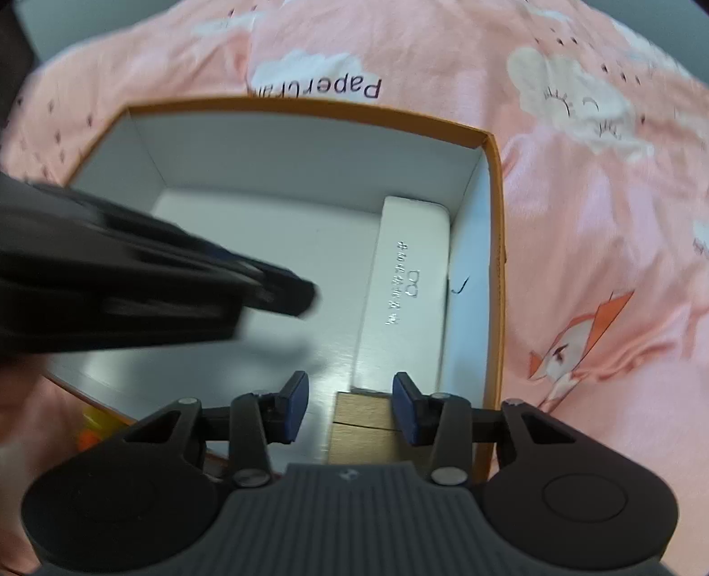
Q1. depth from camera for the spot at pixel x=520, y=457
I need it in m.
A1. The camera is 0.059 metres from the spot at pixel x=520, y=457.

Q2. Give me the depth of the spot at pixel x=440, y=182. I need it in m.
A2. I'd estimate 0.249 metres.

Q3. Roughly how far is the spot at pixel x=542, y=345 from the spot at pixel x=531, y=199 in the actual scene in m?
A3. 0.117 metres

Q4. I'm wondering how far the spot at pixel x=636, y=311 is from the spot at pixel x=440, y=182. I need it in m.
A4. I'd say 0.193 metres.

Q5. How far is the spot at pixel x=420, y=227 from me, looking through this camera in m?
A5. It's about 0.264 metres away.

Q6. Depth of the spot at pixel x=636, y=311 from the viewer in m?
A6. Depth: 0.198 metres.

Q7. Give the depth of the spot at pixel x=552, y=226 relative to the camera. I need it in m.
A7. About 0.239 metres from the camera.

